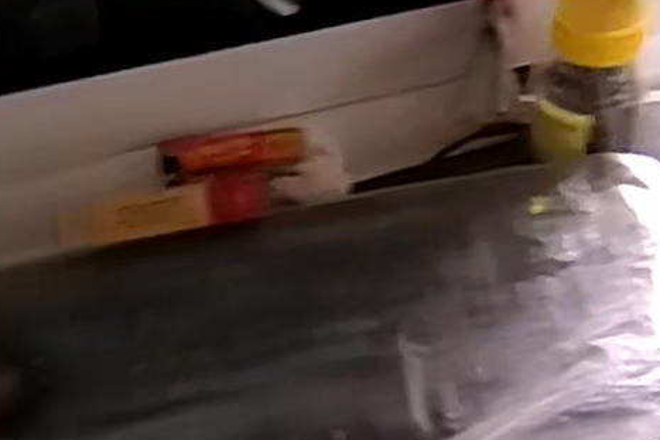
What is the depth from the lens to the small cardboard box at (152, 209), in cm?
52.3
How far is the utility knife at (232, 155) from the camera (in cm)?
55.4
